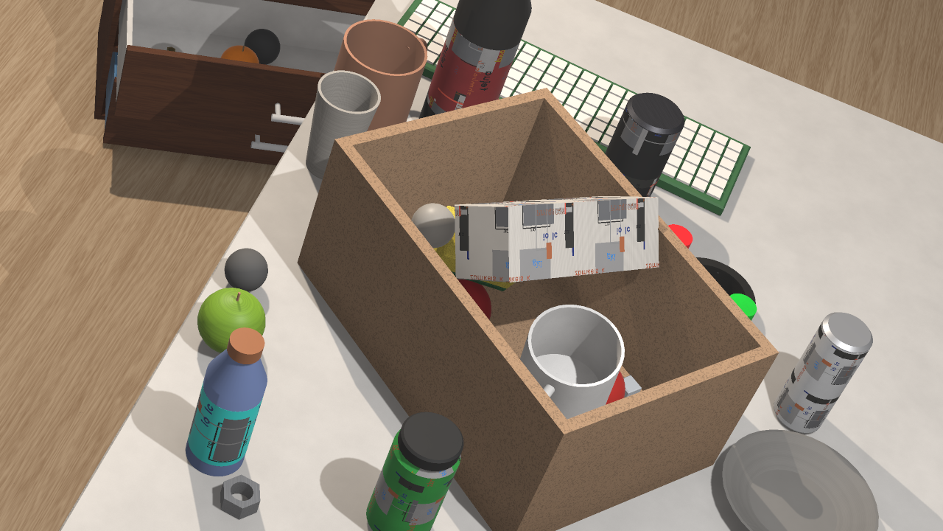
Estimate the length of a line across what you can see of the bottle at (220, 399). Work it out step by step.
Real size ≈ 5.2 cm
Endpoints: (199, 393), (258, 410)
Size in pixels = √((258 − 199)² + (410 − 393)²) = 61 px
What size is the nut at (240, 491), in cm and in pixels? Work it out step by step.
Real size ≈ 3.9 cm
Endpoints: (240, 475), (240, 518)
Size in pixels = 518 − 475 = 43 px
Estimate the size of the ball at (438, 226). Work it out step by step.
Real size ≈ 4.0 cm
Endpoints: (423, 206), (449, 239)
Size in pixels = √((449 − 423)² + (239 − 206)²) = 42 px
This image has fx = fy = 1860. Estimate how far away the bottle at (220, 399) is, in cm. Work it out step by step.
Distance = focal length × real size / size in pixels = 1860 × 5.2 / 61 = 158.6 cm
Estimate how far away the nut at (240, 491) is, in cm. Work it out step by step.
Distance = focal length × real size / size in pixels = 1860 × 3.9 / 43 = 168.7 cm
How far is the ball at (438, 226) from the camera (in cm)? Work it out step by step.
Distance = focal length × real size / size in pixels = 1860 × 4.0 / 42 = 177.1 cm
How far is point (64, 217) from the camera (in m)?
2.811
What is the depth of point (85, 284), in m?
2.730
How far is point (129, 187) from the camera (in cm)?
289.4
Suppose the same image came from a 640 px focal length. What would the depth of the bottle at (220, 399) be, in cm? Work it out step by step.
Distance = focal length × real size / size in pixels = 640 × 5.2 / 61 = 54.6 cm
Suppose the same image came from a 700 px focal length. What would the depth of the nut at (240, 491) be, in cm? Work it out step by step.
Distance = focal length × real size / size in pixels = 700 × 3.9 / 43 = 63.5 cm
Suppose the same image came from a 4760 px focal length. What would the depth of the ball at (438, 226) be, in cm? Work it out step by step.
Distance = focal length × real size / size in pixels = 4760 × 4.0 / 42 = 453.3 cm
